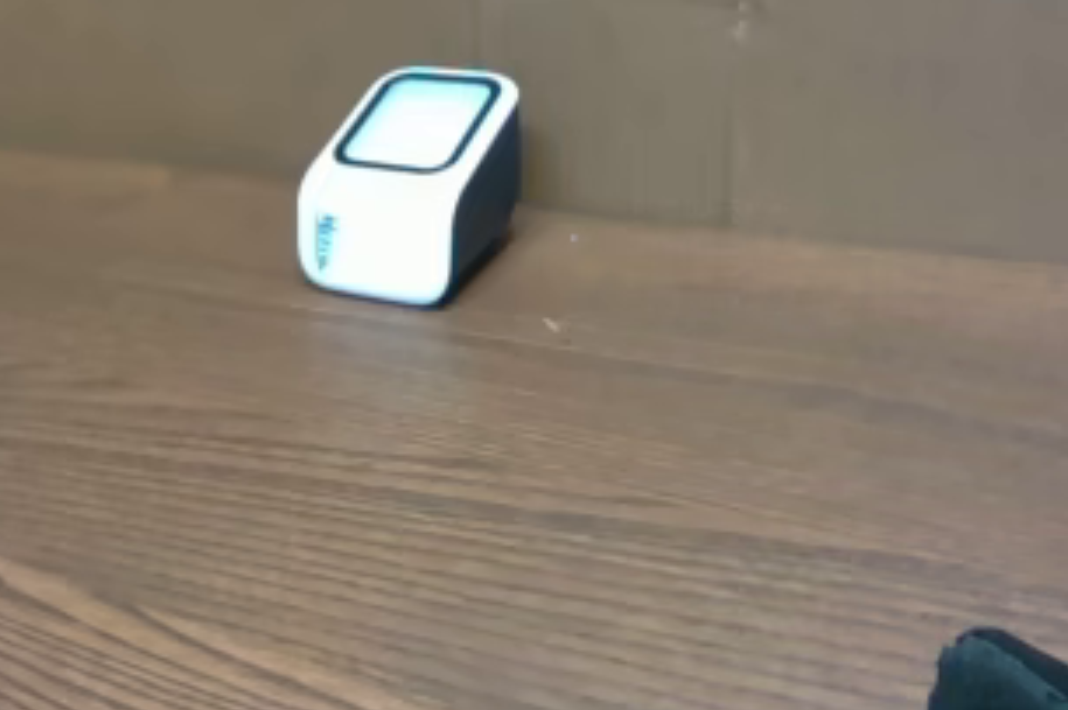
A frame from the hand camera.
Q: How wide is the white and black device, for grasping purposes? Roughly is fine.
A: 12 cm
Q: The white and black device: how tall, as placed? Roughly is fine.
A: 9 cm
